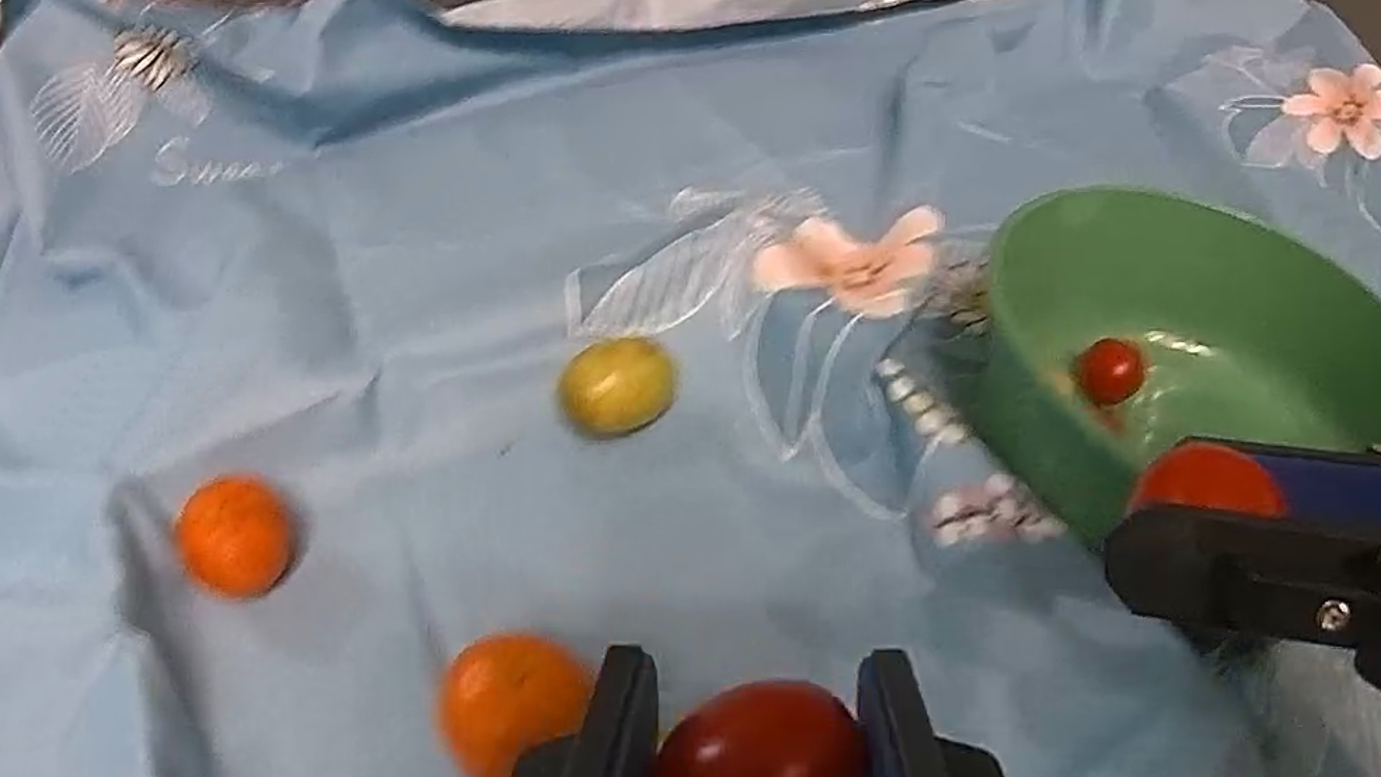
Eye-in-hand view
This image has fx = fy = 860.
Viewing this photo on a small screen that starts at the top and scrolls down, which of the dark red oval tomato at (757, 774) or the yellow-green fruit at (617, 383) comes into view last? the dark red oval tomato
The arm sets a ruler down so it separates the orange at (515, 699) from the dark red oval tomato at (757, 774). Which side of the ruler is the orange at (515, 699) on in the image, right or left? left
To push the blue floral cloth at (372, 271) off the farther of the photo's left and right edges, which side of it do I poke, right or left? left
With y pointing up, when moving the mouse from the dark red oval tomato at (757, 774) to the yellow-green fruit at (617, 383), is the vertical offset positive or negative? positive
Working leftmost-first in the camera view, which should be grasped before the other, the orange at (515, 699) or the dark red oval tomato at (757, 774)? the orange
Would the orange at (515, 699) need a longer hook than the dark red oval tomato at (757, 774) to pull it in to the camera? yes
